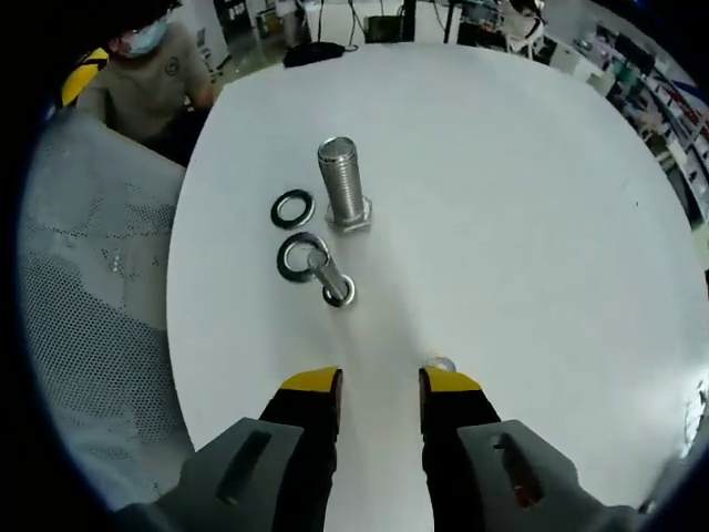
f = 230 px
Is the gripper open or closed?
The gripper is open, with a gap between its two fingers.
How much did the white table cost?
Can't tell from the photo.
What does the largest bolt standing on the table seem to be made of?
It seems to be made of shiny, silvery metal.
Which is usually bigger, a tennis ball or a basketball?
A basketball.
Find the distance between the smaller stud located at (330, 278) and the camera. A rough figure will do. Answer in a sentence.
The depth of the smaller stud located at (330, 278) is 10 cm.
